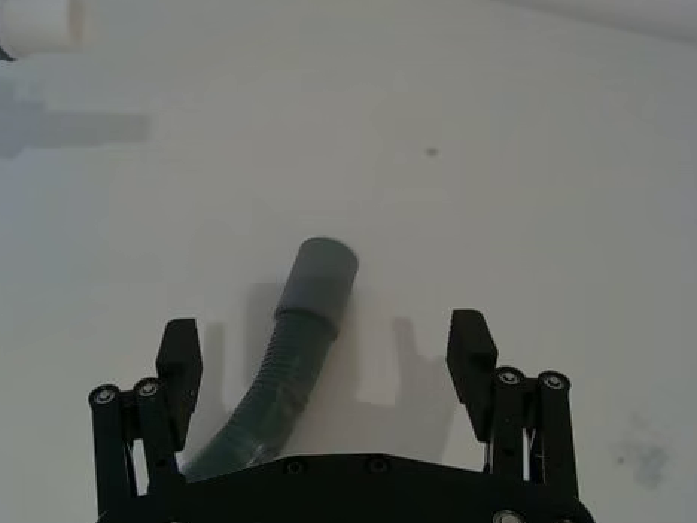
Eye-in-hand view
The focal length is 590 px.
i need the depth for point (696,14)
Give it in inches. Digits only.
13.9
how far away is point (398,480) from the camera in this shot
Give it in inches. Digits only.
4.5
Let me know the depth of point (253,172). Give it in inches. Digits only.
11.7
